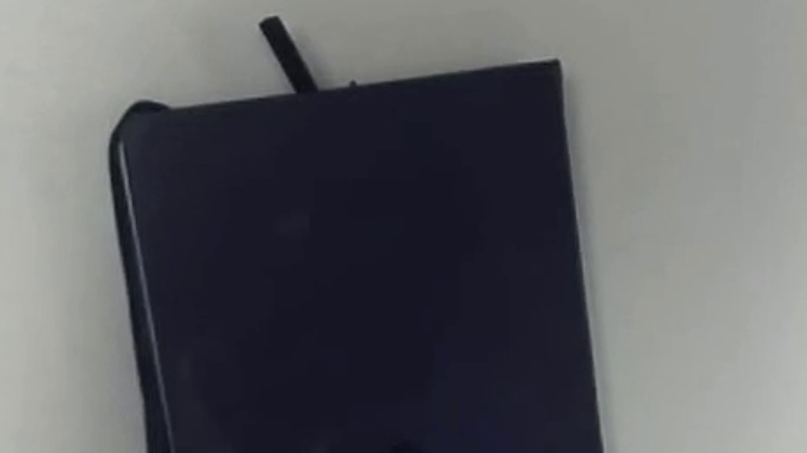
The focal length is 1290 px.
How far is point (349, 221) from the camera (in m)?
0.406
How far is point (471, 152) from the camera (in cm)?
41.5
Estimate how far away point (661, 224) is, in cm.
45.9
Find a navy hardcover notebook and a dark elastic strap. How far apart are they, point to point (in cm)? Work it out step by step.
Navy hardcover notebook: pixel (381, 309), depth ~ 41.2 cm
Dark elastic strap: pixel (138, 312), depth ~ 39.3 cm
Gap across the image ~ 7.3 cm
Depth gap = 41.2 - 39.3 = 1.9 cm
Total distance = sqrt(gap across the image**2 + depth gap**2) = sqrt(7.3**2 + 1.9**2) = 7.5 cm
